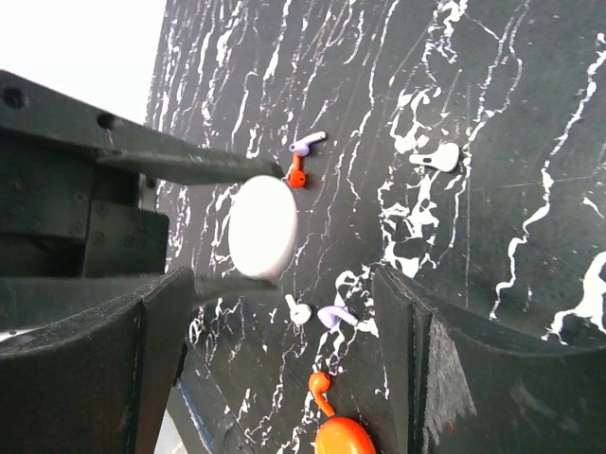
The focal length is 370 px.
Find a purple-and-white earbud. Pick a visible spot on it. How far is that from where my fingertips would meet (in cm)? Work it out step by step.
Where the fingertips would meet: at (283, 272), depth ≈ 14.9 cm
Purple-and-white earbud: at (299, 147), depth ≈ 31.1 cm
Forward = object depth - fingertip depth = 31.1 - 14.9 = 16.2 cm
Right of the fingertips ≈ 0.5 cm
Down from the fingertips ≈ -8.6 cm
Total distance = √(forward² + right² + down²) = √(16.2² + 0.5² + (-8.6)²) = 18.3 cm
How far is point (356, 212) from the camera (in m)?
0.275
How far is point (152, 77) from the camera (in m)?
0.653
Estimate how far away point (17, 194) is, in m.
0.152
